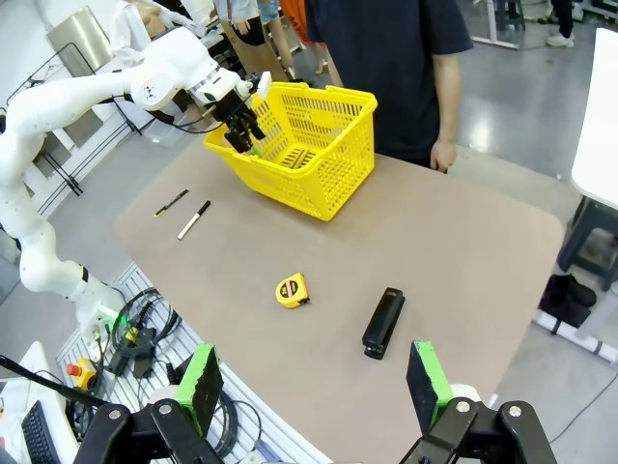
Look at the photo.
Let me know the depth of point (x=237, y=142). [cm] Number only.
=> 70.4
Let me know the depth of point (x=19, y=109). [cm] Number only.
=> 49.6
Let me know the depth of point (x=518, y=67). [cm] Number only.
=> 236.8
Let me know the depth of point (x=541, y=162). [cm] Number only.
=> 177.4
